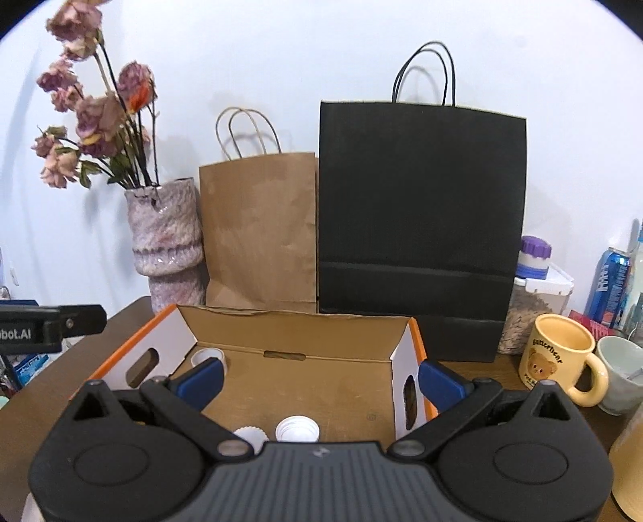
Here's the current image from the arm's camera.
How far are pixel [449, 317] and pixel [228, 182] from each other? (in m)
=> 0.375 m
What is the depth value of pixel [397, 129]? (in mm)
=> 295 mm
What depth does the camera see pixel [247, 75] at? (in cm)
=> 38.9 cm
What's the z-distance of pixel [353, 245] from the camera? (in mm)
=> 357 mm
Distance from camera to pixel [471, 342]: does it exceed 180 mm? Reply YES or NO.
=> YES
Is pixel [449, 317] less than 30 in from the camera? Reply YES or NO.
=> YES
